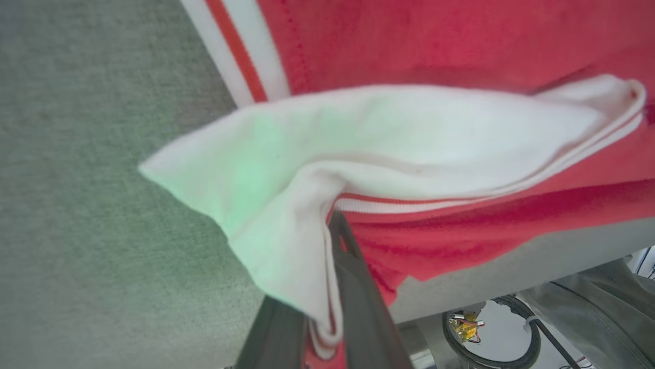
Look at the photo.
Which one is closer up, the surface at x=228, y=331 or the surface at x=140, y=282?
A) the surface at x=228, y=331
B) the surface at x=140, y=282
B)

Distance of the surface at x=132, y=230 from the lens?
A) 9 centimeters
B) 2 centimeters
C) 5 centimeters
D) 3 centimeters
A)

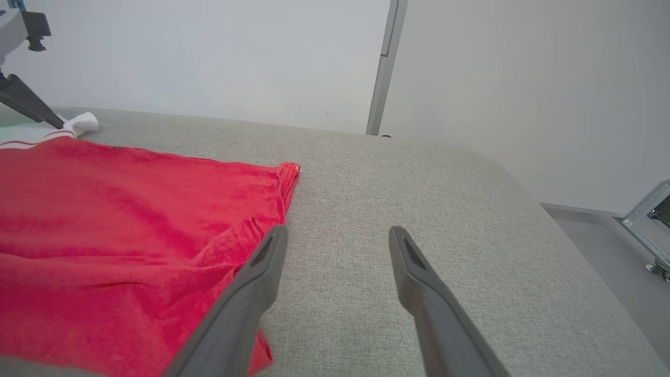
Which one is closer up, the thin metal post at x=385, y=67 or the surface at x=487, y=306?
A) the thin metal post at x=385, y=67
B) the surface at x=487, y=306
B)

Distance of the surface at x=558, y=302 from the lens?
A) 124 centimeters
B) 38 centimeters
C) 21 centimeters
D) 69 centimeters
C)

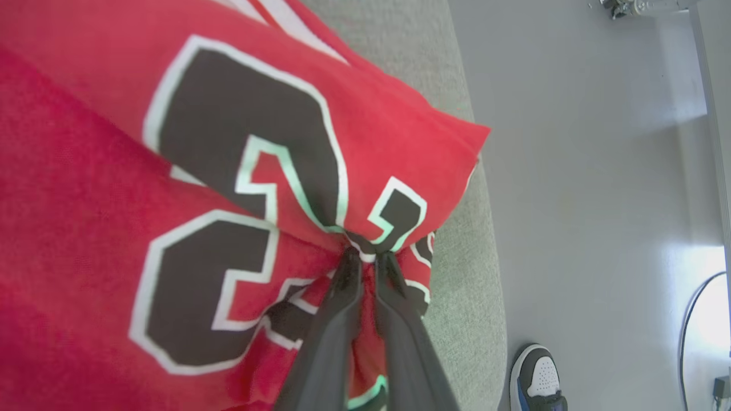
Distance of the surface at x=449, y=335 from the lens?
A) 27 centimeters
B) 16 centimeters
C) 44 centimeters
B)

